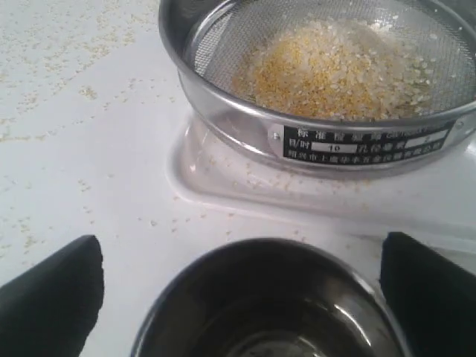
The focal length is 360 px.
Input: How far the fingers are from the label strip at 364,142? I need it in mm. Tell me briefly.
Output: Around 83 millimeters to the label strip at 364,142.
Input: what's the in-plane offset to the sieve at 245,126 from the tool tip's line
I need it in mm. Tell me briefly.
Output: That's 3 millimeters right and 25 millimeters up.
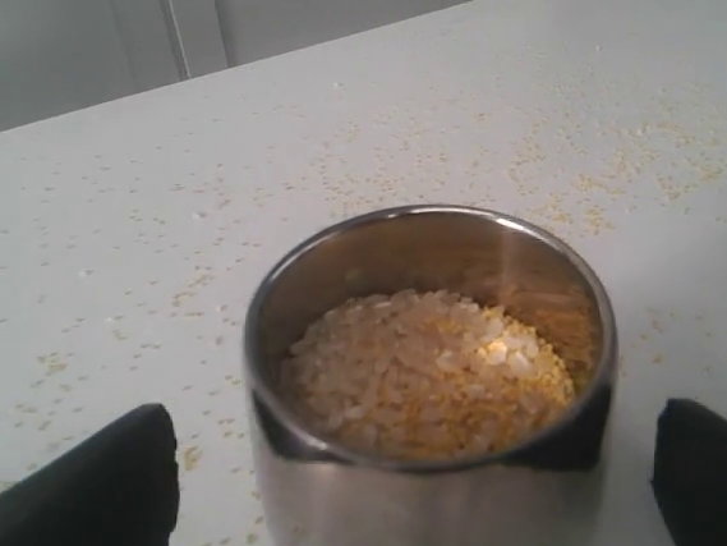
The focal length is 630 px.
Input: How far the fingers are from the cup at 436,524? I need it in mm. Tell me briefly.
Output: Around 22 millimeters to the cup at 436,524.
